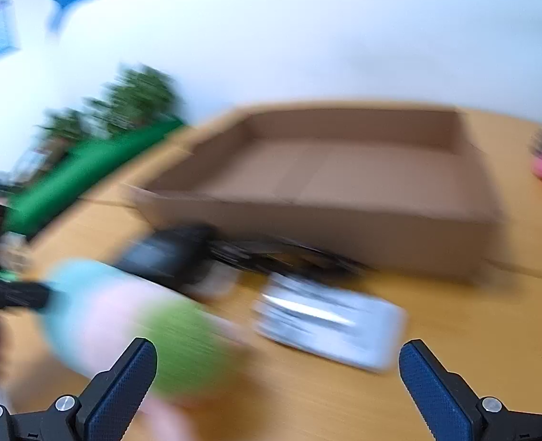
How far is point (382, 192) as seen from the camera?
37.4 centimetres

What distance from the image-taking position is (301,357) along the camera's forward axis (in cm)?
20.6

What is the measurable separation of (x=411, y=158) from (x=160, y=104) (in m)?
1.188

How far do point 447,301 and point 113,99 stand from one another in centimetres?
152.5

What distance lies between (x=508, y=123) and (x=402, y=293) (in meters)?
0.730

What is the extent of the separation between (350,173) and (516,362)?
0.347 metres

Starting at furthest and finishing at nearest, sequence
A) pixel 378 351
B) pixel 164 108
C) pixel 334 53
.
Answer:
1. pixel 164 108
2. pixel 334 53
3. pixel 378 351

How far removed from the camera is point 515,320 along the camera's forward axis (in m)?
0.175

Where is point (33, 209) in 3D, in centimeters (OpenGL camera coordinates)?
(-87.1, 7.1, -81.1)

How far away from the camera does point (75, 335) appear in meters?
0.153

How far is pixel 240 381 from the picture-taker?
0.650 ft

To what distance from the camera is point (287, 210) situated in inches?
10.37

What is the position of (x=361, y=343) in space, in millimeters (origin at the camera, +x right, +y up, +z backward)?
(68, -91, -196)

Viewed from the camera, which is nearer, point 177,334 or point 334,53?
point 177,334

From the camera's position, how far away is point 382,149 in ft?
1.638

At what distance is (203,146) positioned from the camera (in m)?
0.482

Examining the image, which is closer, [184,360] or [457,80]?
[184,360]

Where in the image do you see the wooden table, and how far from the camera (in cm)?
(330, 427), 15.4 cm
